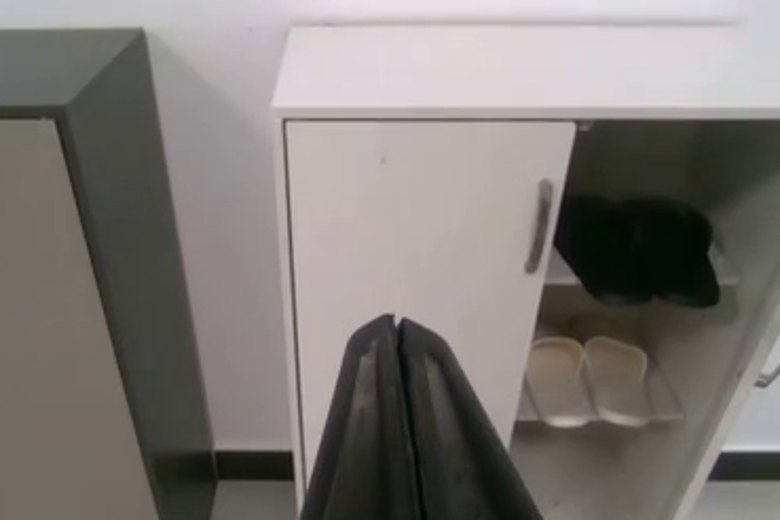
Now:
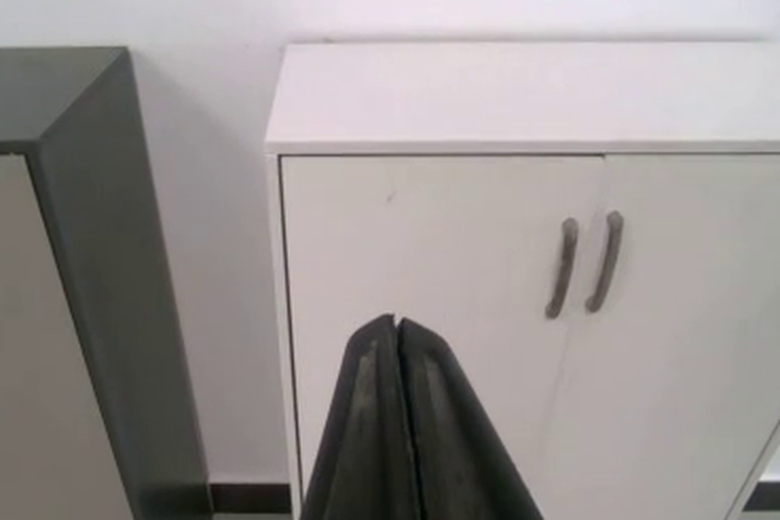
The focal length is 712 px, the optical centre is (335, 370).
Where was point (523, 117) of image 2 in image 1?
[503, 88]
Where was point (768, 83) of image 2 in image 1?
[727, 61]
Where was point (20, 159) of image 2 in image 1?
[50, 123]
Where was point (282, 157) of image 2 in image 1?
[286, 121]
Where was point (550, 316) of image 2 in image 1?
[529, 270]
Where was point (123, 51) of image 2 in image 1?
[139, 32]
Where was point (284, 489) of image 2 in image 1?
[286, 456]
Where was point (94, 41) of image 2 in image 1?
[112, 23]
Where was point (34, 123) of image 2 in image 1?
[63, 90]
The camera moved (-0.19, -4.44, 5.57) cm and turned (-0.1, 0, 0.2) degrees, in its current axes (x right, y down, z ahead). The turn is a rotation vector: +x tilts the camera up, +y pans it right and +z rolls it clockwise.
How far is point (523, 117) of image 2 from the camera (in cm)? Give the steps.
Match in image 1: (503, 88)
Lens distortion: small
Without the rotation = (503, 88) rotated by (0.1, 0, -0.2) degrees = (502, 86)
Parallax in y = 86 - 117 = -31 px
Pixels from centre = 86 - 370 = -284 px
Depth = (focal length * move down - pixels from centre * move ahead) / parallax = (712 * (-4.44) - (-284) * 5.57) / (-31) = (-3161.28 - (-1581.88)) / (-31) = -1579.4 / (-31) = 50.9 cm
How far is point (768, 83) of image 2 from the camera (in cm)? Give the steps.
Match in image 1: (727, 61)
Lens distortion: small
Without the rotation = (727, 61) rotated by (0.1, 0, -0.2) degrees = (726, 58)
Parallax in x = 726 - 768 = -42 px
Pixels from centre = 726 - 335 = 391 px
Depth = (focal length * move right - pixels from centre * move ahead) / parallax = (712 * (-0.19) - 391 * 5.57) / (-42) = (-135.28 - 2177.87) / (-42) = -2313.15 / (-42) = 55.1 cm
